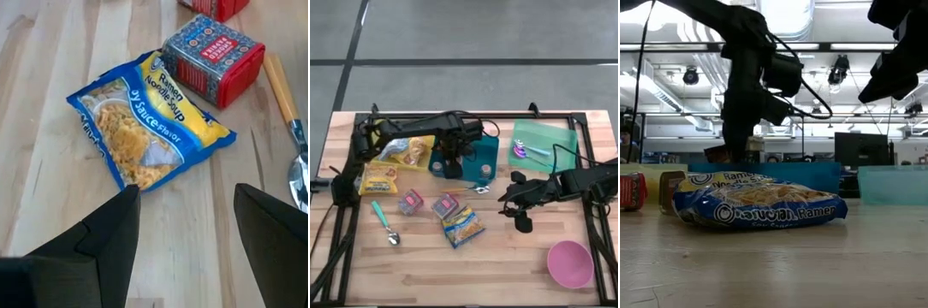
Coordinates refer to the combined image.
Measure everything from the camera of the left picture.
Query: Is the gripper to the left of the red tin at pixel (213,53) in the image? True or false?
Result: True
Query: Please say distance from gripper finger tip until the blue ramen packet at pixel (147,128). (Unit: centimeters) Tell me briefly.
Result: 14.5 centimetres, roughly.
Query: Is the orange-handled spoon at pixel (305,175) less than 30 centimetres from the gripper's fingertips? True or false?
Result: True
